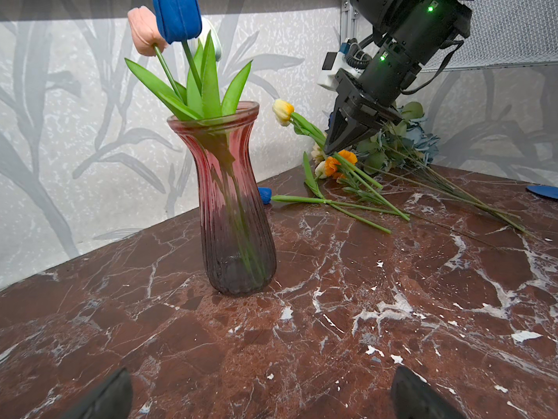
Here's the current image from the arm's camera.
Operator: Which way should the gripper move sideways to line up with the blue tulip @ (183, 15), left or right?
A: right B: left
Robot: B
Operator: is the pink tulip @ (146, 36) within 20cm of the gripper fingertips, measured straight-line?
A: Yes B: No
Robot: B
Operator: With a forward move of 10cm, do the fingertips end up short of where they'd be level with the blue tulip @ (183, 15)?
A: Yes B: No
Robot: A
